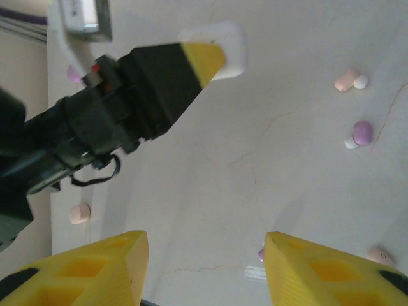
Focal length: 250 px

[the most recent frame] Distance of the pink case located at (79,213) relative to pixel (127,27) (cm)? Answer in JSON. {"answer_cm": 40.2}
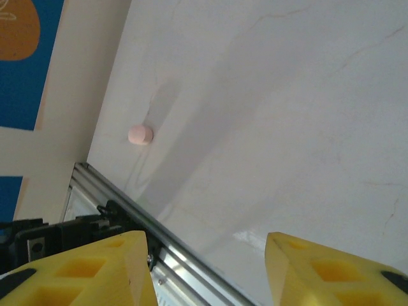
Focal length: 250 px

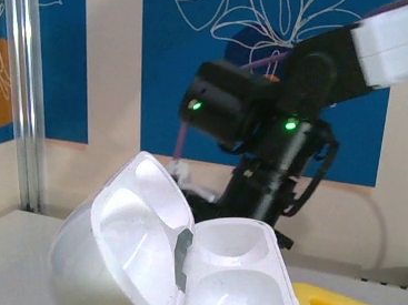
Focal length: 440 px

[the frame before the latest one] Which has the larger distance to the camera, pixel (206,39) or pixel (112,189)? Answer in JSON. {"answer": "pixel (112,189)"}
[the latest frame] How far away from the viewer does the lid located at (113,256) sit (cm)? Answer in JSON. {"answer_cm": 6.1}
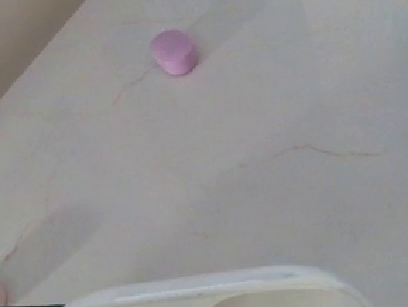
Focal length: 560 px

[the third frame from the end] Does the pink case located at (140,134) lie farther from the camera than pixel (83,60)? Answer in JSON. {"answer": false}
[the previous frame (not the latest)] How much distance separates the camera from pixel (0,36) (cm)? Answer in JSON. {"answer_cm": 79.7}
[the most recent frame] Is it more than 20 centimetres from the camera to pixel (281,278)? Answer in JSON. {"answer": false}
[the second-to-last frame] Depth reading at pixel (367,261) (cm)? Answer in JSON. {"answer_cm": 72.4}
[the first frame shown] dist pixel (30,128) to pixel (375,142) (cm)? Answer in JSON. {"answer_cm": 29.0}
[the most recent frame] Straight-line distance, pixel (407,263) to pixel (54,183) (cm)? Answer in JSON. {"answer_cm": 34.4}
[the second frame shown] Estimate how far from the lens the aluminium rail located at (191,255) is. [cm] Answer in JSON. {"answer_cm": 44.5}
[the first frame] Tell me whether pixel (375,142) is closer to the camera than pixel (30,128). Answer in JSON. {"answer": false}
